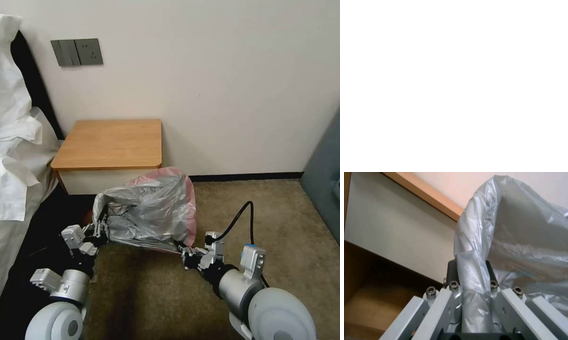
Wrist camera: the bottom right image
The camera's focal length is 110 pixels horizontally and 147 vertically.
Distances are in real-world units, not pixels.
Operator: Give an estimate of the distance between the spot at column 508, row 321 and the spot at column 538, row 239. Reply in plain English.
Robot: Looks like 0.114 metres.
Operator: the spot at column 412, row 262 further than 0.6 metres from cam
True or false?
Robot: false
Operator: What depth does the camera see the spot at column 538, row 239 at? Reply in plain English.
Robot: Estimated at 0.151 metres.
